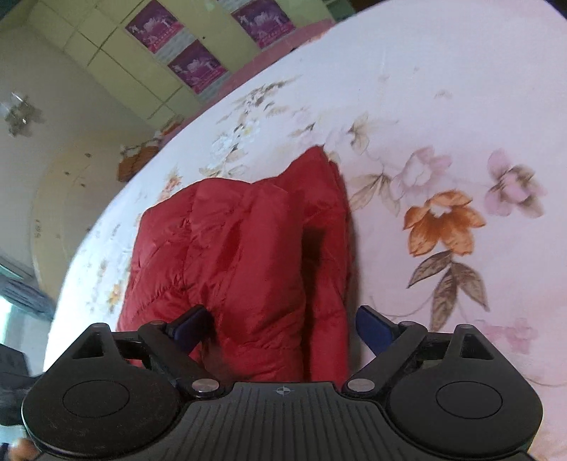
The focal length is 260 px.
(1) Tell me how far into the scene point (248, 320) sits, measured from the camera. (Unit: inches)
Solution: approximately 4.8 in
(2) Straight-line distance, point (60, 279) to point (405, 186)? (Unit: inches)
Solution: approximately 61.3 in
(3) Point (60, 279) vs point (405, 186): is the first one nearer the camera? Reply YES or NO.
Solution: NO
